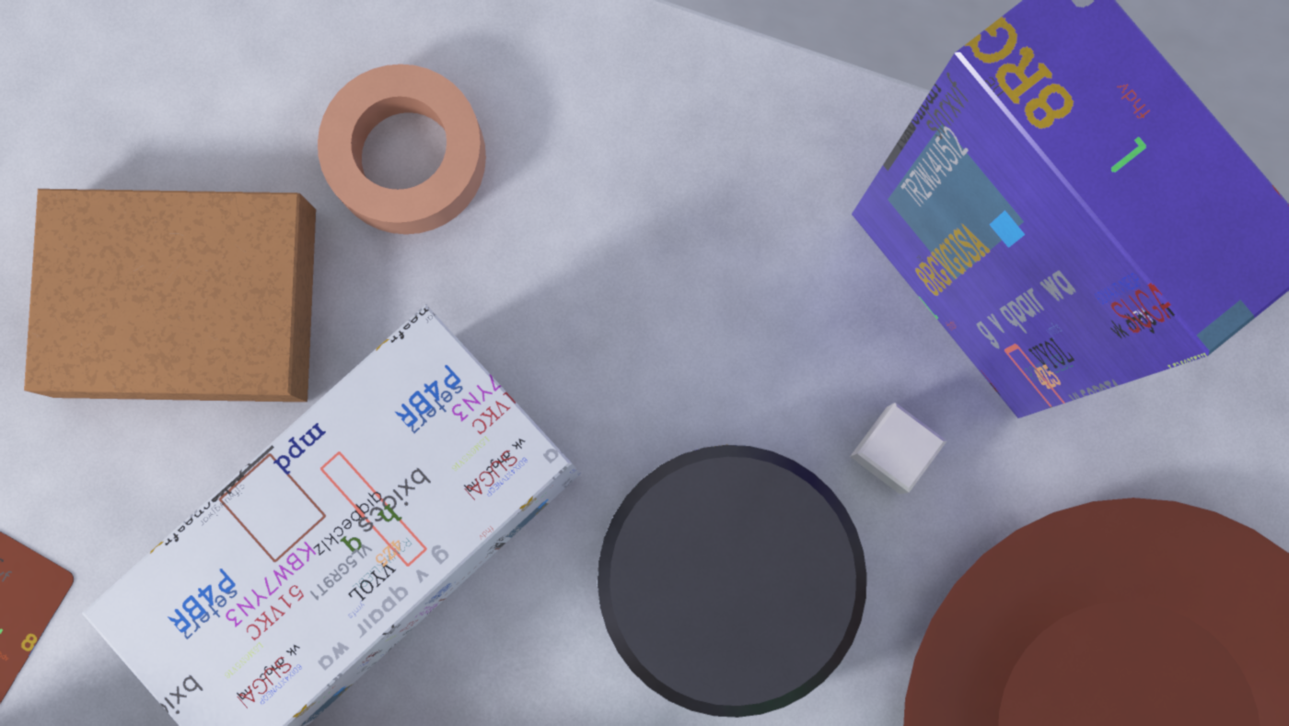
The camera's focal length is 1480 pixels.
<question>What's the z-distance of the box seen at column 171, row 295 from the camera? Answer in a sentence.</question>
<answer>The depth is 48.1 centimeters.</answer>
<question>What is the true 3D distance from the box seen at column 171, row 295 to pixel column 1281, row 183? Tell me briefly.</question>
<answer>Straight line: 84.3 centimeters.</answer>
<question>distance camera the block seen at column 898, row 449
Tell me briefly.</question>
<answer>Somewhere near 48.2 centimeters.</answer>
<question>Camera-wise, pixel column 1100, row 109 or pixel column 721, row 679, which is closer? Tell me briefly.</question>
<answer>Pixel column 1100, row 109.</answer>
